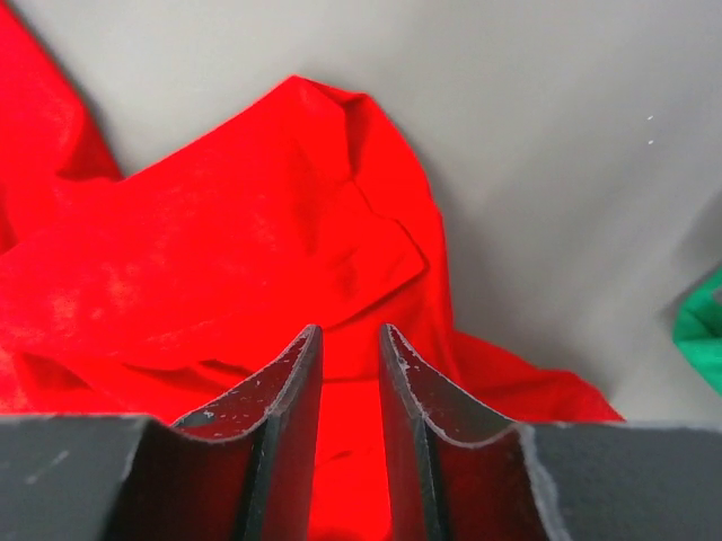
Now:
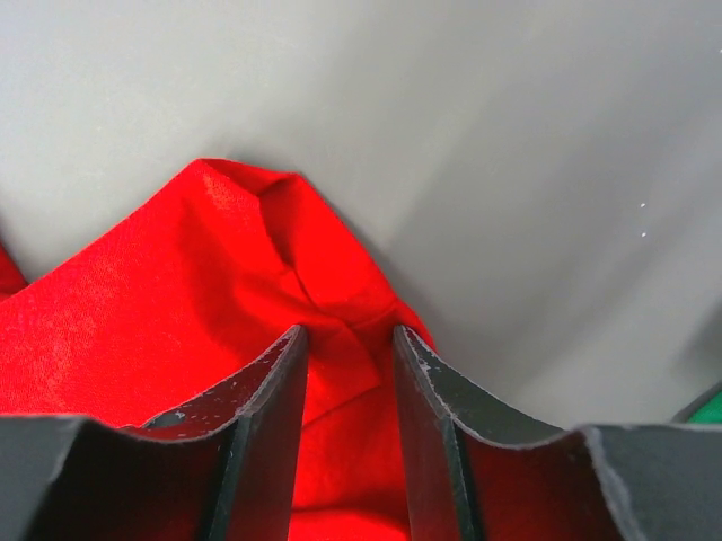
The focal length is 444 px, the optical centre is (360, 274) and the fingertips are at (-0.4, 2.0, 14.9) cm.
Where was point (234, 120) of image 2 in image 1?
[318, 46]
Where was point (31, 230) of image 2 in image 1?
[134, 135]
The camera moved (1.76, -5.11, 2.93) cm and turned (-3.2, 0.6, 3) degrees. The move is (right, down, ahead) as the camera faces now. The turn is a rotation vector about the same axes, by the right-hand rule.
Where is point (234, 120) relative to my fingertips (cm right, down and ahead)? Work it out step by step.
Same point in image 1: (318, 46)
Lens distortion: small
Without the rotation = (318, 46) rotated by (3.2, -0.6, -3) degrees = (299, 16)
Parallax in y = 16 - 120 = -104 px
Pixels from centre = 16 - 274 = -258 px
Depth = (focal length × move down - pixels from centre × move ahead) / parallax = (444 × (-5.11) - (-258) × 2.93) / (-104) = (-2268.84 - (-755.94)) / (-104) = -1512.9 / (-104) = 14.5 cm
Right of the camera = (x - centre x) × depth / focal length = (234 - 360) × 14.5 / 444 = -4.1 cm
Down from the camera = (y - centre y) × depth / focal length = (120 - 274) × 14.5 / 444 = -5.0 cm
Offset = (right, down, depth) - fingertips = (-4.1, -5.0, 14.5) - (-0.4, 2.0, 14.9) = (-3.7, -7.0, -0.4) cm
Is that point where the fingertips would close? no
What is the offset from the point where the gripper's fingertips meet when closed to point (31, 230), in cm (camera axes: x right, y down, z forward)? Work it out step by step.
Same point in image 1: (134, 135)
Lens distortion: small
Without the rotation = (134, 135) rotated by (3.2, -0.6, -3) degrees = (116, 119)
Parallax in y = 119 - 230 = -111 px
Pixels from centre = 119 - 274 = -155 px
Depth = (focal length × move down - pixels from centre × move ahead) / parallax = (444 × (-5.11) - (-155) × 2.93) / (-111) = (-2268.84 - (-454.15)) / (-111) = -1814.69 / (-111) = 16.3 cm
Right of the camera ≈ -12.3 cm
Down from the camera ≈ -1.6 cm
Offset = (right, down, depth) - fingertips = (-12.3, -1.6, 16.3) - (-0.4, 2.0, 14.9) = (-11.9, -3.6, 1.4) cm
Is that point where the fingertips would close? no
